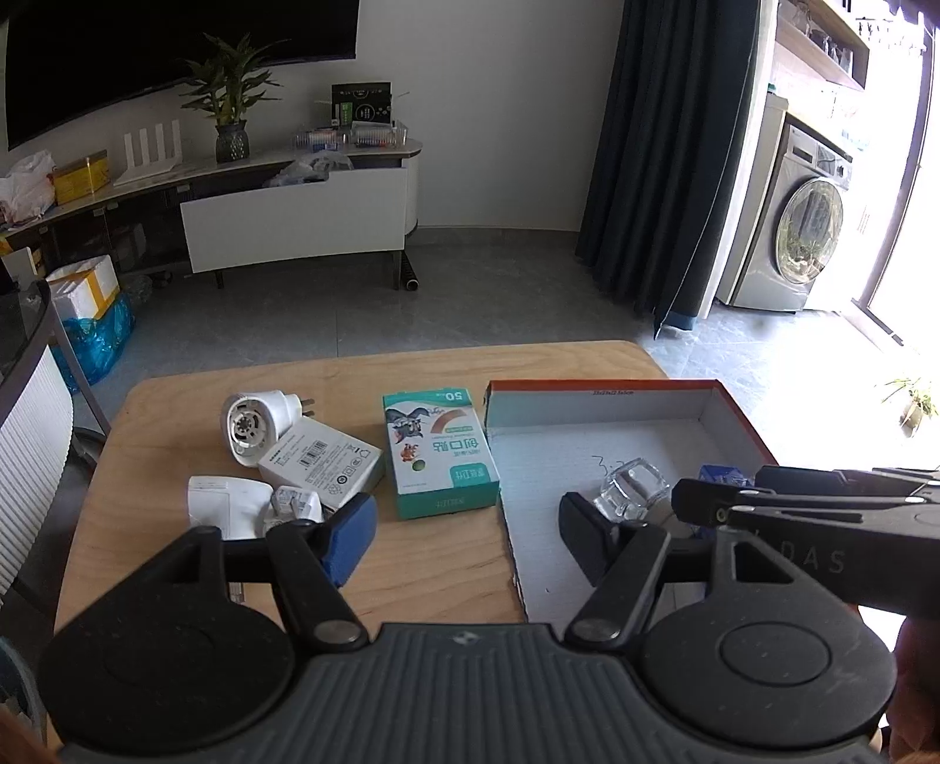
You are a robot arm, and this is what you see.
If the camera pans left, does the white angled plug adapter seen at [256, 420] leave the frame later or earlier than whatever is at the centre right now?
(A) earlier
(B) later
B
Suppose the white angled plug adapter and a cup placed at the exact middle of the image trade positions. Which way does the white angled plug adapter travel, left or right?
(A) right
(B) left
A
